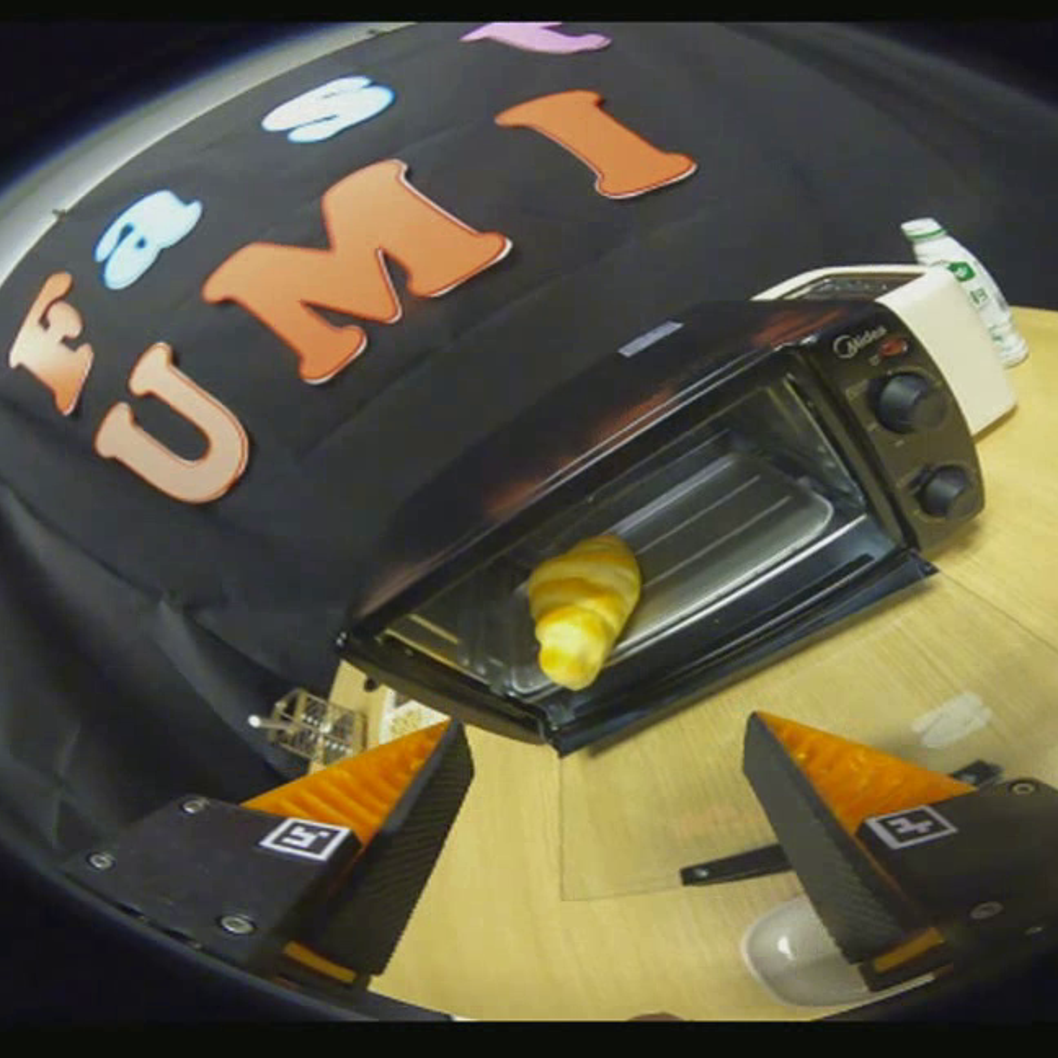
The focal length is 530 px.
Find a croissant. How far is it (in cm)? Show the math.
Pixel: (583, 604)
Edge pixels: (534, 622), (637, 604)
Size in the image = sqrt((637 - 534)^2 + (622 - 604)^2) = 105 px
True size ≈ 6.7 cm
Depth = focal length * true size / size in the image = 530 * 6.7 / 105 = 33.8 cm
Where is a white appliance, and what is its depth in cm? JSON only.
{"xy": [959, 343], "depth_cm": 28.4}
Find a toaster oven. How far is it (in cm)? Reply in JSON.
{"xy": [684, 508], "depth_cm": 40.1}
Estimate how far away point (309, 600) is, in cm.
92.4
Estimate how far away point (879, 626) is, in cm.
28.1
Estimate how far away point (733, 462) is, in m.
0.40
